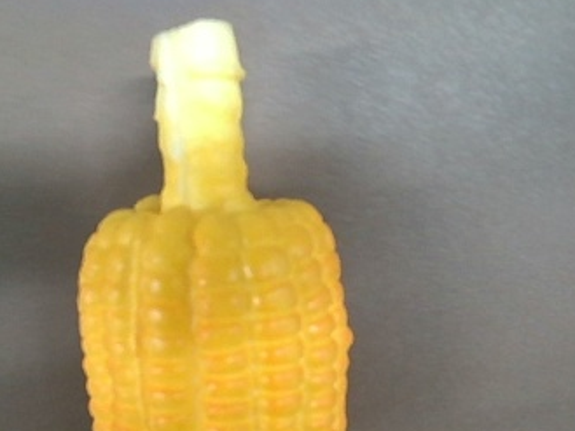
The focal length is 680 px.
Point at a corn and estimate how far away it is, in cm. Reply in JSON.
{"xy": [212, 313], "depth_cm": 11.2}
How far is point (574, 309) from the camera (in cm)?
16.3
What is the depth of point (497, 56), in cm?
15.0
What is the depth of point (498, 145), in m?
0.154
